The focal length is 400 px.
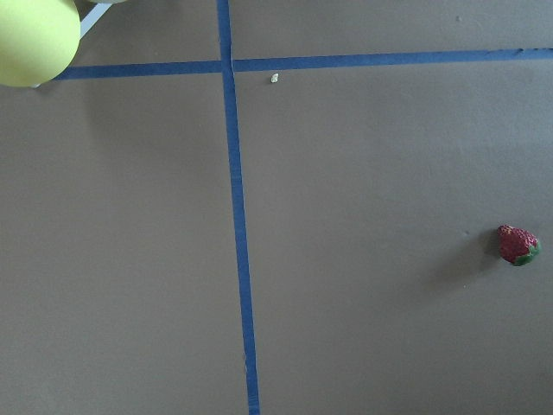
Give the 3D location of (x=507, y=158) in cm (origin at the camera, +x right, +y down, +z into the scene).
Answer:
(21.1, -4.7, 36.6)

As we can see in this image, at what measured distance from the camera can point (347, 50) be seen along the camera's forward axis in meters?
0.34

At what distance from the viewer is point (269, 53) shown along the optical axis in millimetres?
339

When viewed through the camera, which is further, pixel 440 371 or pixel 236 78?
pixel 440 371

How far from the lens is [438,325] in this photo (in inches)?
14.73

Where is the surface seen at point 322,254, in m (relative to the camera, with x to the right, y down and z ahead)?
(0.041, 0.040, 0.358)

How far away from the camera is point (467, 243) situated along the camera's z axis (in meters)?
0.37

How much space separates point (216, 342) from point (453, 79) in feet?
1.03

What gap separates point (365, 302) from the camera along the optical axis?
366mm

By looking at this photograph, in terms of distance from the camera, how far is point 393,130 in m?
0.35

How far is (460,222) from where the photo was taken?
36.7cm

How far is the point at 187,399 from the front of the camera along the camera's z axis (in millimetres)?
358

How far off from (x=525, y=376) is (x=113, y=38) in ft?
1.59

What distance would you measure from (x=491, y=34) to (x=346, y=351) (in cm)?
31.2

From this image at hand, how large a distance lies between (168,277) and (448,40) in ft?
1.05

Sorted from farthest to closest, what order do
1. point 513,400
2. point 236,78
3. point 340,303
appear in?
point 513,400 → point 340,303 → point 236,78

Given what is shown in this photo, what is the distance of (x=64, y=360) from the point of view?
1.131 ft

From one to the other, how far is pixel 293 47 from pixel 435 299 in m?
0.26

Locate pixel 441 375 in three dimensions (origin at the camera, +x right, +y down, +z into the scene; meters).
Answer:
(0.155, 0.156, 0.379)

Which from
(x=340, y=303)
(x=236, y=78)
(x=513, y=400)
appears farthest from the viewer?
(x=513, y=400)

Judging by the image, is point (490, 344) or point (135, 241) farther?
point (490, 344)

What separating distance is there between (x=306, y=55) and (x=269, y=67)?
3.3 cm
